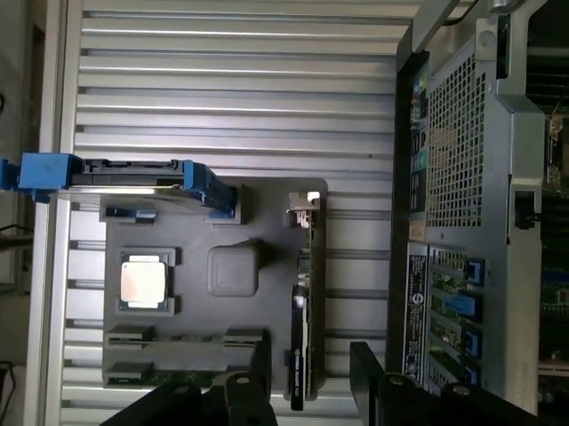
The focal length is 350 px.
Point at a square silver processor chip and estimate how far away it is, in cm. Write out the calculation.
Pixel: (143, 279)
Opposite edges: (143, 262), (143, 308)
Span in pixels = 308 - 262 = 46 px
Real span ~ 4.3 cm
Depth = focal length * real span / span in pixels = 350 * 4.3 / 46 = 32.7 cm
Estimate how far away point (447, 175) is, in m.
0.251
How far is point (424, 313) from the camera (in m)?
0.323
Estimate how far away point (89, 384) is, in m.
0.346
